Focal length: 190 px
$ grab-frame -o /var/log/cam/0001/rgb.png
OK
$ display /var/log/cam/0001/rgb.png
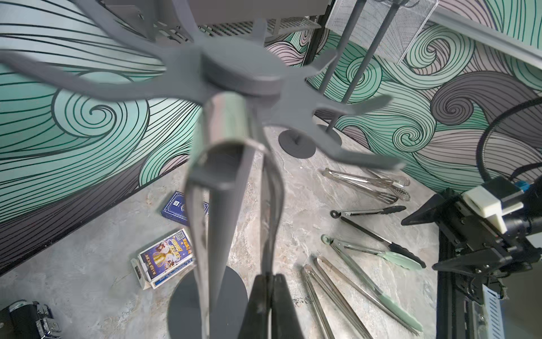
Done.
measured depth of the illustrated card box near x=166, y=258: 37.4 cm
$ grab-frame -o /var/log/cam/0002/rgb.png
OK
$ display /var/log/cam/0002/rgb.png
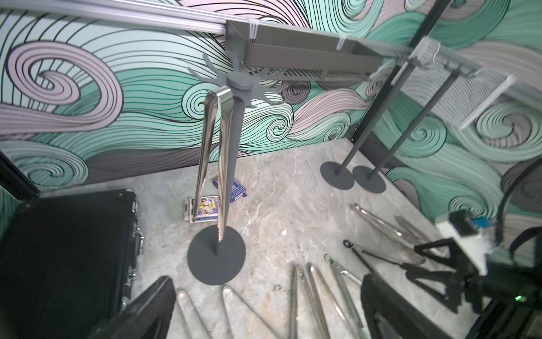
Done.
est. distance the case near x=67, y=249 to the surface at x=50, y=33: 37.5 cm
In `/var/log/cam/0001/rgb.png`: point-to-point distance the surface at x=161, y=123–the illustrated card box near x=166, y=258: 27.8 cm
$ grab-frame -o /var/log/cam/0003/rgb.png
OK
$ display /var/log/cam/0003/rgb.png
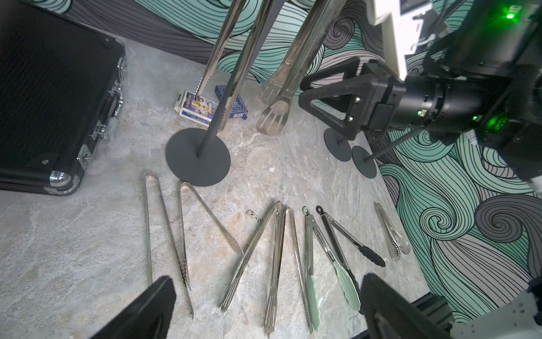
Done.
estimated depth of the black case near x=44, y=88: 29.5 cm
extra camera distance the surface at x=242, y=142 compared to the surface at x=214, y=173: 7.8 cm
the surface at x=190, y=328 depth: 31.6 cm
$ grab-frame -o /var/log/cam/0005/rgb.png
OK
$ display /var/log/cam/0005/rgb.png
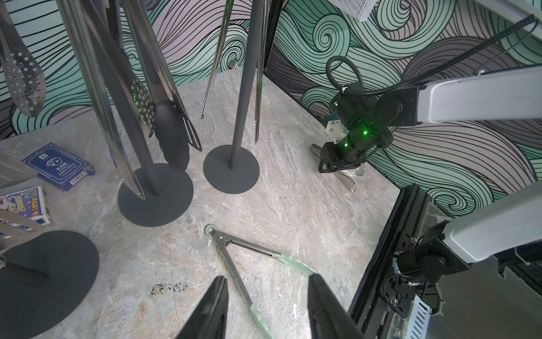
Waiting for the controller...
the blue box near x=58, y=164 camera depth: 36.5 cm
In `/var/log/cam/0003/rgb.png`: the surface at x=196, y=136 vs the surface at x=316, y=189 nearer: The surface at x=196, y=136
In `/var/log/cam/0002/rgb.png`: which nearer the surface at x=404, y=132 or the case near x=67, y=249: The case near x=67, y=249
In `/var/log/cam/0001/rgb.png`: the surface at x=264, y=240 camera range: 8.7 cm
